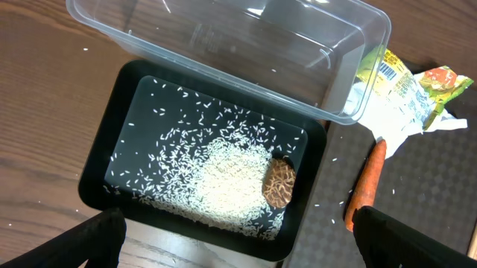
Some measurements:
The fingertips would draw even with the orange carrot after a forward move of 19.7 cm.
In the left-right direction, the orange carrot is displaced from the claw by 17.5 cm right.
